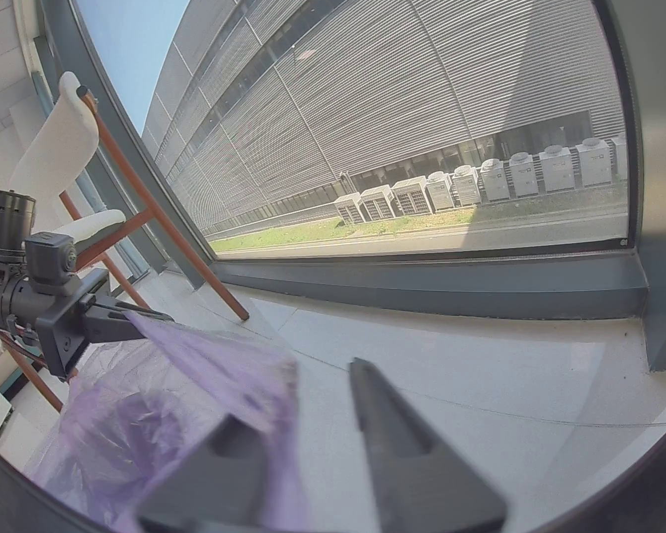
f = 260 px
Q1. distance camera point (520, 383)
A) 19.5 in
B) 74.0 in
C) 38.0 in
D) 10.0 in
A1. D)

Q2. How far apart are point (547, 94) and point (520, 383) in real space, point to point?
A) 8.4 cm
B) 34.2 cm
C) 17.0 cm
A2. B)

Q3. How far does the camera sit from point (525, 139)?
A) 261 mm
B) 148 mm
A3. A)

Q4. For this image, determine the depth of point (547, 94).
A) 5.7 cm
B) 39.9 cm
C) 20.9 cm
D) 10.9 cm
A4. C)

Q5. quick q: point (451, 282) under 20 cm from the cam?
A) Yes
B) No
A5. B)

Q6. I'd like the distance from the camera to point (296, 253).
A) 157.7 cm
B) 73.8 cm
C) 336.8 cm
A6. B)

